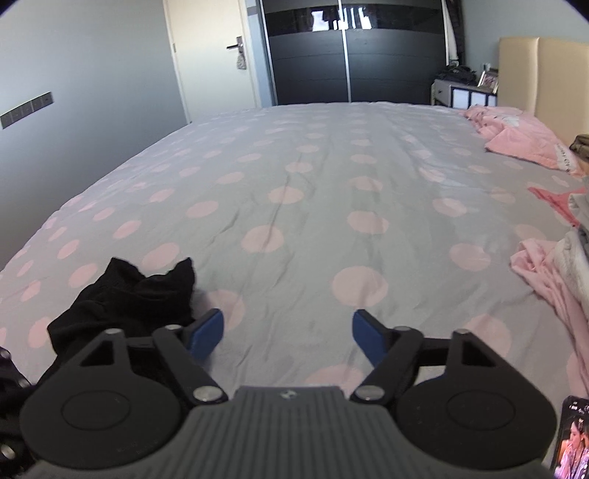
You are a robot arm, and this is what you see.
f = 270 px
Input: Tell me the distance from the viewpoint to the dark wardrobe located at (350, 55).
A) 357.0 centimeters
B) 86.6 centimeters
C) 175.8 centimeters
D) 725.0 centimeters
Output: C
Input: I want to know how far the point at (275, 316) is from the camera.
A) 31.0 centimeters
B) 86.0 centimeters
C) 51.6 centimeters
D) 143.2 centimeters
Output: A
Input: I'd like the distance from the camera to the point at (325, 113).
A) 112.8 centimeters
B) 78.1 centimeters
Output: A
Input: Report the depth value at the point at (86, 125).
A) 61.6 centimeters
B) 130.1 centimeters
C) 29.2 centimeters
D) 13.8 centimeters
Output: B
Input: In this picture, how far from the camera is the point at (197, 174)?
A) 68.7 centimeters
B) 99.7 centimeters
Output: A
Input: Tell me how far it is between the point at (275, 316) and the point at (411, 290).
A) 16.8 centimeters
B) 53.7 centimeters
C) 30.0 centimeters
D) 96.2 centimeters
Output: A
